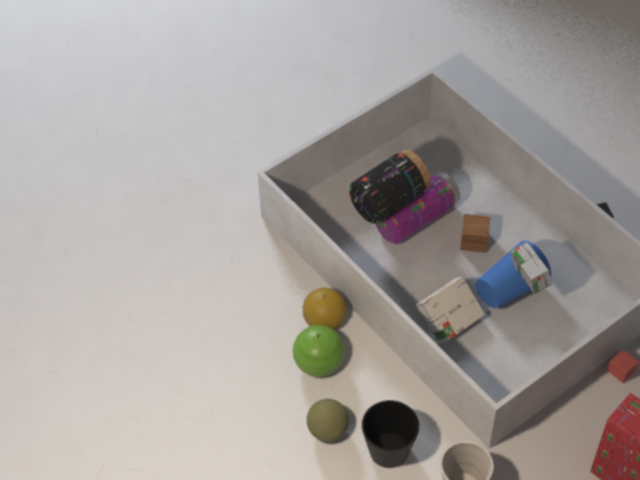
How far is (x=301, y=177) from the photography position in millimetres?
2256

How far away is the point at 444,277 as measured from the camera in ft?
7.128

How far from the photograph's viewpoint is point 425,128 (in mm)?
2386

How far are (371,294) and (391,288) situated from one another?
0.128m

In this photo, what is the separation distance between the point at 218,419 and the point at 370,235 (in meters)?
0.444

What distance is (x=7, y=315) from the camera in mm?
2142

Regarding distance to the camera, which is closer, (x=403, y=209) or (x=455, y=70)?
(x=403, y=209)

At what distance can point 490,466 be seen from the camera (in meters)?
1.873

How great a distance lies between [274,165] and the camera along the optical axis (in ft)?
7.152

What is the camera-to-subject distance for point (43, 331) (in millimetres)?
2121

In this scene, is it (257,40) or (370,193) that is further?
(257,40)

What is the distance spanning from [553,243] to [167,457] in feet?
2.519

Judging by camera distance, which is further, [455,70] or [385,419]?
[455,70]

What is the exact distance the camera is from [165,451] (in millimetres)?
1979

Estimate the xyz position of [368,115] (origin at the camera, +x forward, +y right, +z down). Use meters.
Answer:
(2.266, 0.087, -0.224)

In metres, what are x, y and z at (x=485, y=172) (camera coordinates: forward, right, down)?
(2.316, 0.304, -0.124)

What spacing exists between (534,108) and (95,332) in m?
0.936
